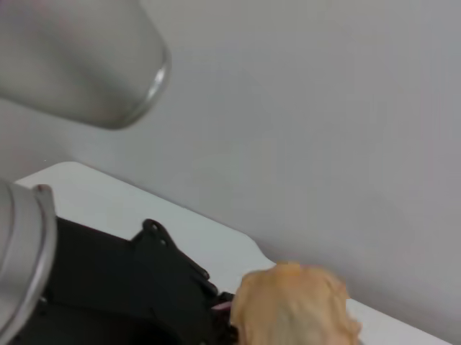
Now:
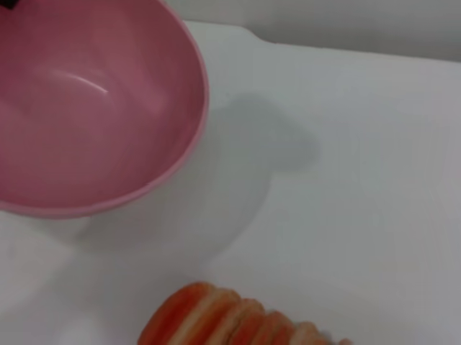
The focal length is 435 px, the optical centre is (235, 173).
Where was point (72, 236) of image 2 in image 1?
out of view
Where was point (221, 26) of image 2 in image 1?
[231, 232]
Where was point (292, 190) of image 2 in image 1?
out of view
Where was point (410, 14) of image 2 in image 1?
[385, 275]
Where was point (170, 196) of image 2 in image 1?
out of view
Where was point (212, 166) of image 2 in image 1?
out of view
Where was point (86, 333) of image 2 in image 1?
out of view
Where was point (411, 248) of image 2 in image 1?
out of view
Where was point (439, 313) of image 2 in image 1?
out of view
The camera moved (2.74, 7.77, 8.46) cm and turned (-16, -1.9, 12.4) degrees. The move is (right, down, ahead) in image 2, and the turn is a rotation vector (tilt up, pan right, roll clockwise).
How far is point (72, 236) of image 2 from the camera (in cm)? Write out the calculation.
In image 1: out of view, so can't triangulate
Estimated depth ≈ 32.4 cm
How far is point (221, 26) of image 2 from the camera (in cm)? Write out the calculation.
In image 1: (231, 232)
Lens distortion: small
With the camera's turn undone = (231, 232) rotated by (16, 1.9, -12.4) degrees = (245, 109)
Disparity in y = 109 - 26 = 83 px
Pixels from centre = 109 - 173 = -64 px
Depth = (focal length * move down - pixels from centre * move ahead) / disparity = (435 * 7.77 - (-64) * 8.46) / 83 = (3379.95 - (-541.44)) / 83 = 3921.39 / 83 = 47.2 cm
